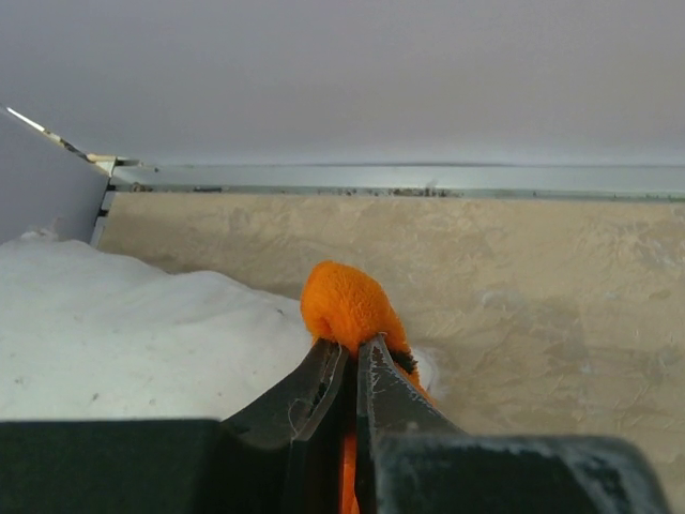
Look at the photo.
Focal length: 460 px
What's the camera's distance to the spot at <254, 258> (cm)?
40.9 cm

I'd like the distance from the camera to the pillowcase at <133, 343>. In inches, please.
9.5 in

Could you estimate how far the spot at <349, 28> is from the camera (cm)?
26.7 cm

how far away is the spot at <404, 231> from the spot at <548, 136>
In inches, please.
5.1 in

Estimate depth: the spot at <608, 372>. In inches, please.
11.4 in

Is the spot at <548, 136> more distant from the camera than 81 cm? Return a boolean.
False

